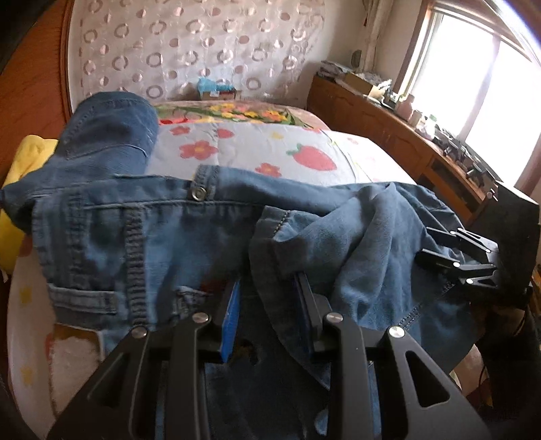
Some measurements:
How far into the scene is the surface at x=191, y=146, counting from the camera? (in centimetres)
27.1 cm or so.

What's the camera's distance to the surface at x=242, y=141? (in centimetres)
30.6 cm from the camera.

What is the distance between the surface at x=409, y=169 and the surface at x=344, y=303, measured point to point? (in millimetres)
I'd say 1449 mm.

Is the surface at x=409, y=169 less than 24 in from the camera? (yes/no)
no

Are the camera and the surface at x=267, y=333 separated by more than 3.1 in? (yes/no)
yes

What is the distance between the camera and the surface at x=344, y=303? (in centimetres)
Its depth is about 10.4 cm.

